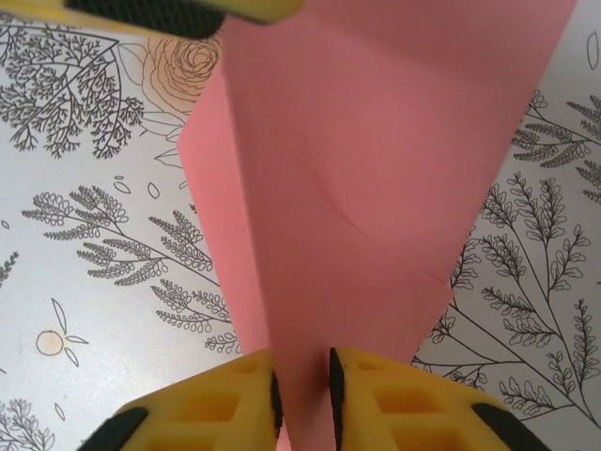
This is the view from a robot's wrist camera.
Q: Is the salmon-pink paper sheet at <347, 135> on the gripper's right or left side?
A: right
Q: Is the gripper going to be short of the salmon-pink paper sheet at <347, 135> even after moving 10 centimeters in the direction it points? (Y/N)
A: N
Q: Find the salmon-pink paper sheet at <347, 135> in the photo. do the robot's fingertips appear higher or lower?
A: lower
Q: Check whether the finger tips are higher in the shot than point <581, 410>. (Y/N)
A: Y
